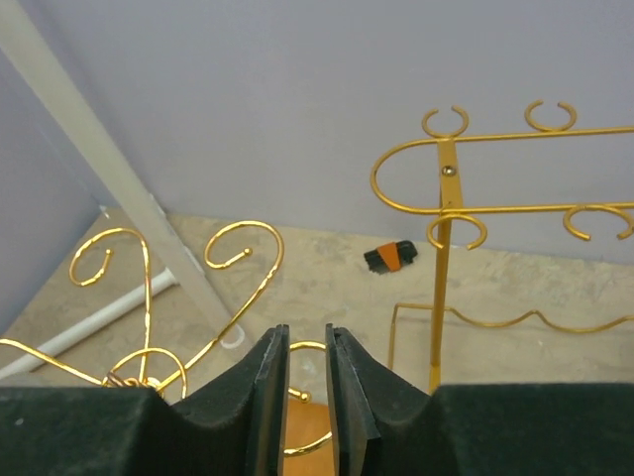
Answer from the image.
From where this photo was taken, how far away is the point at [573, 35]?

Looks like 0.402 meters.

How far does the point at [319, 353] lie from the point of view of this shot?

Estimated at 0.584 meters.

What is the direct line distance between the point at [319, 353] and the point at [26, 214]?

The distance is about 0.577 meters.

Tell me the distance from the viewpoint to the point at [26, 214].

The depth is 0.748 meters.

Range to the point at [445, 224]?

Around 0.328 meters.

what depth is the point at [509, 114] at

The point at [509, 114] sits about 0.481 meters away.

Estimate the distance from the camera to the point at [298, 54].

I'd say 0.505 meters.

